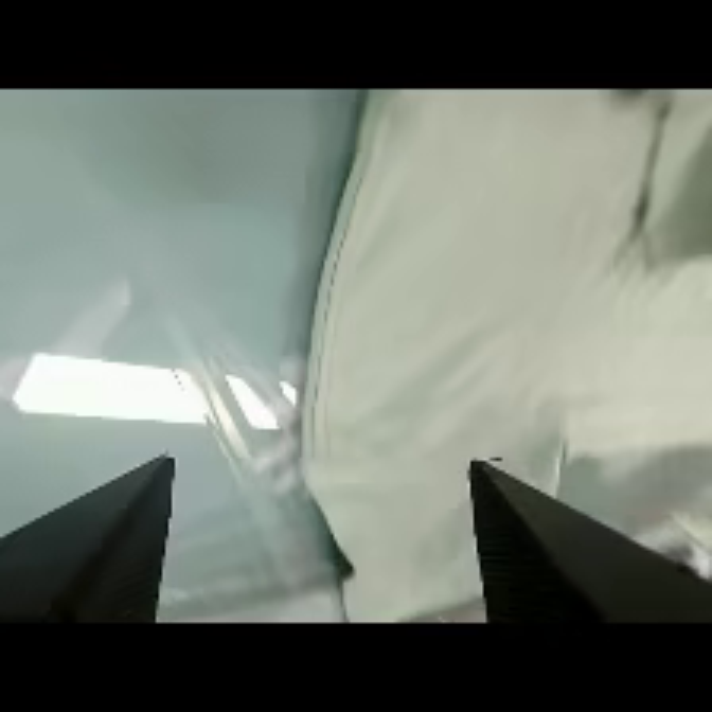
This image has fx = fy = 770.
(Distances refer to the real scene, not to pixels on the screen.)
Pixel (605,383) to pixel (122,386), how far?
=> I get 0.305 meters.
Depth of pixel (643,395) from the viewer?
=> Around 0.496 meters.
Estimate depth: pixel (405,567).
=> Depth: 0.442 meters.
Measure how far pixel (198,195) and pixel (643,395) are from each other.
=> 0.376 meters or so.
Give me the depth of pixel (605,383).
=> Close to 0.447 meters.
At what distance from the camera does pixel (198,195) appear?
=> Looks like 0.214 meters.
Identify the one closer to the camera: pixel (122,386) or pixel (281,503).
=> I'd say pixel (122,386).
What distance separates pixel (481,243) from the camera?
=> Roughly 0.298 meters from the viewpoint.
